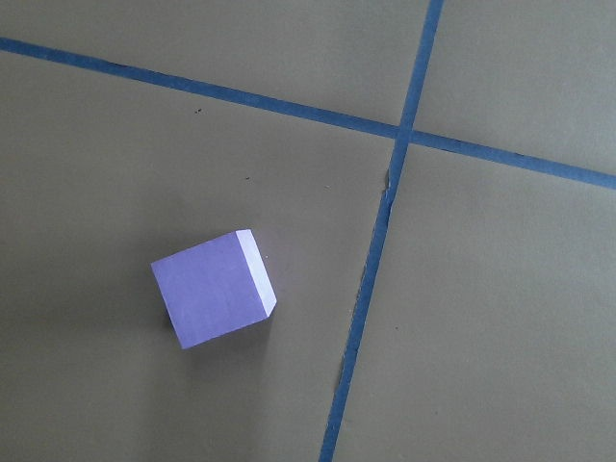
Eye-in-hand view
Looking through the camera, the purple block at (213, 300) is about 28 cm away.
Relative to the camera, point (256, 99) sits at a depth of 34 cm.
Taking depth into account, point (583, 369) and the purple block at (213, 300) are 28 cm apart.
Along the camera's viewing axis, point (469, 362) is 34 cm out.
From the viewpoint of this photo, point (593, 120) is 34 cm away.
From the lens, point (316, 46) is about 34 cm away.
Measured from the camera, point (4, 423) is 35 cm away.
